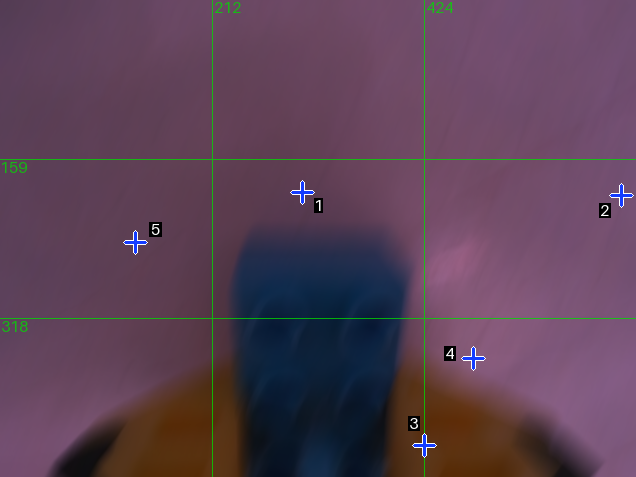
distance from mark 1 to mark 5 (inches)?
1.5 inches.

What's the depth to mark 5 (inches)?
3.3 inches.

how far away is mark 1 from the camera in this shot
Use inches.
3.2 inches.

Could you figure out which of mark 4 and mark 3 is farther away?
Mark 4.

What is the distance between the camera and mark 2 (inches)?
3.4 inches.

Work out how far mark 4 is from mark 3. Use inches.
1.9 inches.

